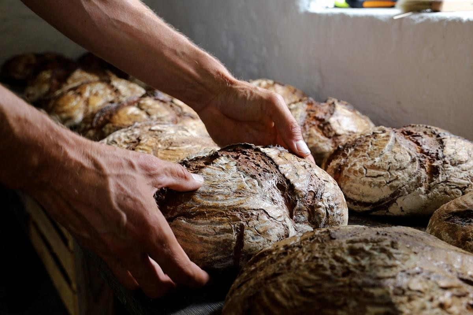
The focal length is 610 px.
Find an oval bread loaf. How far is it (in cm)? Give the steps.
Location: (248, 203)
Opposite edges: (168, 220), (336, 185)
Size in pixels = √((336 - 168)² + (220 - 185)²) = 172 px
Real size ≈ 20.5 cm
Distance from the camera = focal length × real size / size in pixels = 610 × 20.5 / 172 = 72.7 cm
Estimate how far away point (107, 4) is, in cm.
94.9
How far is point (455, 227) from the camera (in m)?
0.728
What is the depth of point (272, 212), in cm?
72.5
